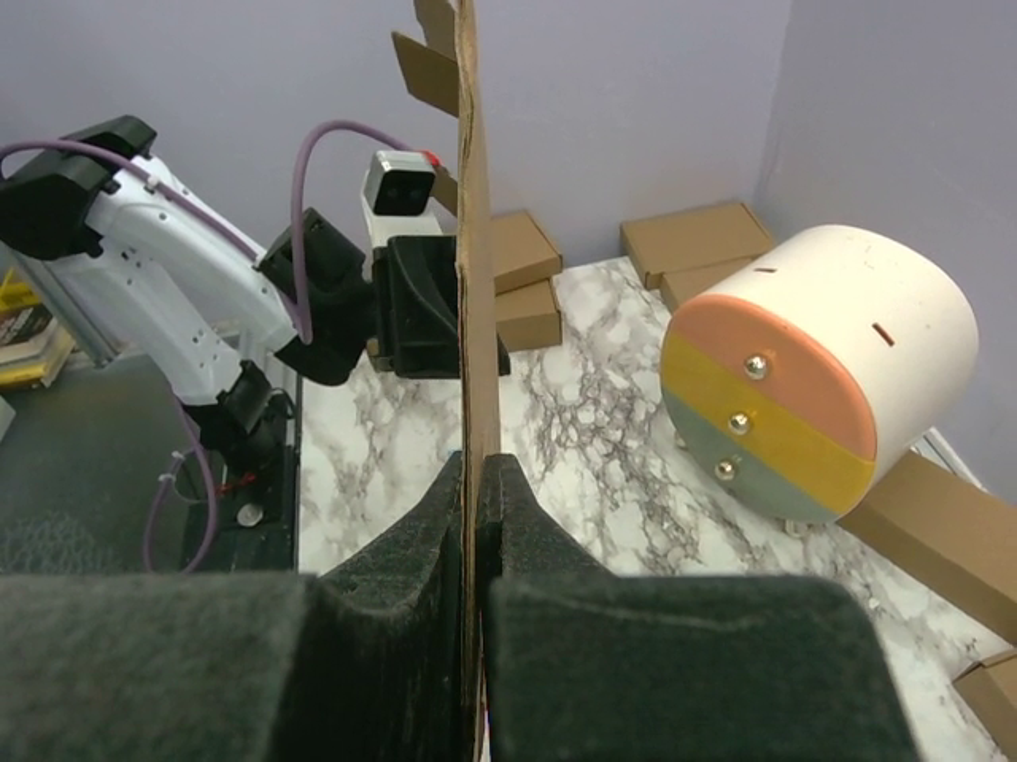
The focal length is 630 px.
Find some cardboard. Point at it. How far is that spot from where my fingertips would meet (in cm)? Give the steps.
Where the fingertips would meet: at (482, 460), depth ≈ 14.9 cm
Cardboard: at (947, 532), depth ≈ 58.0 cm
Ahead = object depth - fingertip depth = 58.0 - 14.9 = 43.1 cm
Right of the fingertips ≈ 41.6 cm
Down from the fingertips ≈ 12.1 cm
Straight-line distance = sqrt(ahead^2 + right^2 + down^2) = sqrt(43.1^2 + 41.6^2 + 12.1^2) = 61.1 cm
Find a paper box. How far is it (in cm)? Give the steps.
Pixel: (528, 310)
Opposite edges: (522, 288), (534, 348)
Size in the image = sqrt((534 - 522)^2 + (348 - 288)^2) = 61 px
Physical size ≈ 8.4 cm
Depth = focal length * physical size / size in the image = 630 * 8.4 / 61 = 86.8 cm
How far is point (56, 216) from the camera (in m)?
0.47
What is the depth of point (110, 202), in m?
0.47
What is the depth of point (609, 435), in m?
0.76
